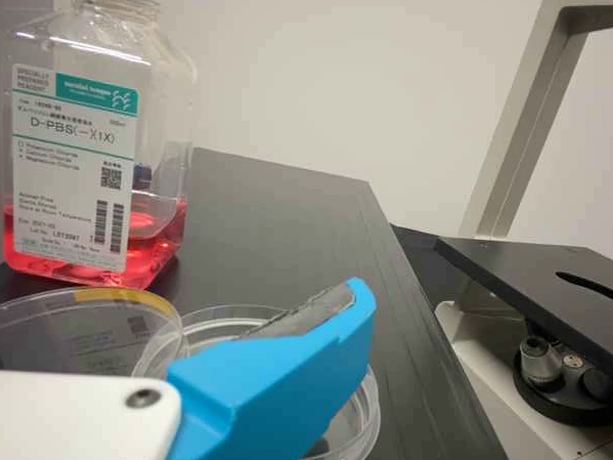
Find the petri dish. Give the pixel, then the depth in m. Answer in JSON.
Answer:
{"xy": [338, 433], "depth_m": 0.170}

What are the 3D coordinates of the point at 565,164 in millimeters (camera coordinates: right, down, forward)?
(571, -144, 1001)

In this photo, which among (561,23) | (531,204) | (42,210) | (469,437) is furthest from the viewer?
(531,204)

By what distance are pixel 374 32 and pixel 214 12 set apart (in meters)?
0.325

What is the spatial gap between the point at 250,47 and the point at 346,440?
899 millimetres

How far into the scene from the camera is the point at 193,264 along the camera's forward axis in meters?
0.278

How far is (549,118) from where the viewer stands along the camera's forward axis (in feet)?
1.250

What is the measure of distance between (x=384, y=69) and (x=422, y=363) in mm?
827

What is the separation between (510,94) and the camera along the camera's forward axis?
0.381 metres

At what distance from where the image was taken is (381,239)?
15.58 inches

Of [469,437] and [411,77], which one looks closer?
[469,437]

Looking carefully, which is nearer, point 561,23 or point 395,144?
point 561,23

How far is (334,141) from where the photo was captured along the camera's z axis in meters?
0.993

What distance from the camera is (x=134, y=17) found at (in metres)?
0.207

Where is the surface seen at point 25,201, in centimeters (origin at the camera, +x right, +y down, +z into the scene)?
(-13.1, -1.3, 20.9)

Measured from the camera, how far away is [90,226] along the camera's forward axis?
0.697 feet

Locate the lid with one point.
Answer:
(77,333)

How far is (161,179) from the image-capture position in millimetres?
220

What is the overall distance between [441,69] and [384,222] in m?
0.628
